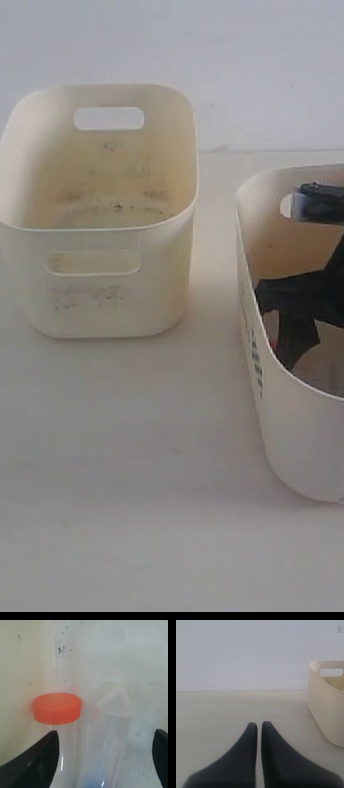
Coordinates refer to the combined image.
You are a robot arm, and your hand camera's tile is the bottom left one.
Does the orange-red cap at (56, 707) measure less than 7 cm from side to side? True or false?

true

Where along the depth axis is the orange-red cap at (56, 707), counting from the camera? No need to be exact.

Maybe 12 cm.

